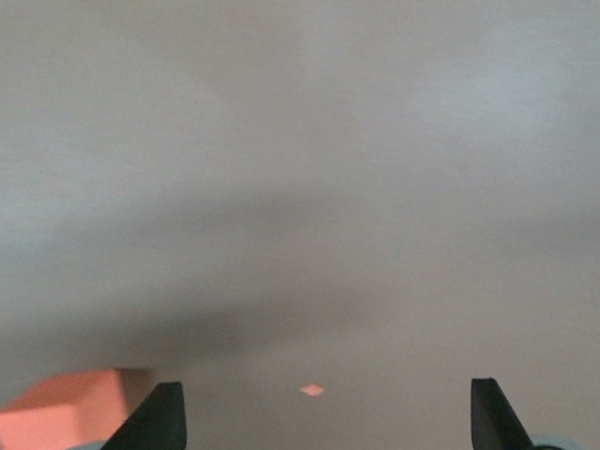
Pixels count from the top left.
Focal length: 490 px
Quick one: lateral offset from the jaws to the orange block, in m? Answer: left: 0.180 m
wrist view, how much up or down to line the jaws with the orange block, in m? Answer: down: 0.092 m
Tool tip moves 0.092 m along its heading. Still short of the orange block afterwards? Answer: yes
